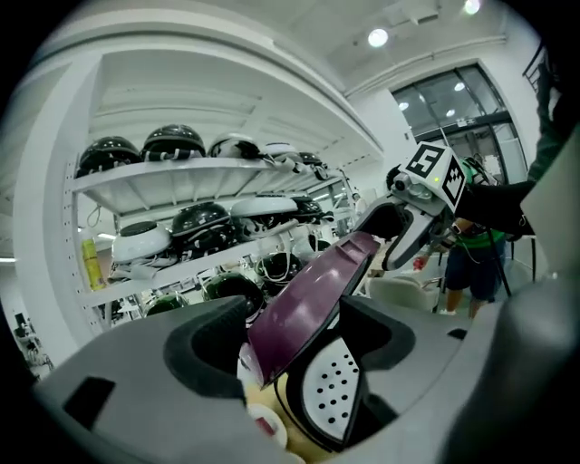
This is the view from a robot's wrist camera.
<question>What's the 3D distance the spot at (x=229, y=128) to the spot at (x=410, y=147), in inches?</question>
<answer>roughly 180.6 inches</answer>
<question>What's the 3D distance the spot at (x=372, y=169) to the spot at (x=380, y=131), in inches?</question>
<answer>roughly 48.7 inches</answer>
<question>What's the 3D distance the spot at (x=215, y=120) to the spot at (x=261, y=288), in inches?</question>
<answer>roughly 74.2 inches</answer>
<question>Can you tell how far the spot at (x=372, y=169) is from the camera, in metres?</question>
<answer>I'd estimate 3.791 metres.</answer>
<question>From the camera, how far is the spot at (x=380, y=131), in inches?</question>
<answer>It's 129.9 inches away.</answer>
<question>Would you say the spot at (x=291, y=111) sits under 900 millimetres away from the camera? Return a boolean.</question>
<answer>false</answer>
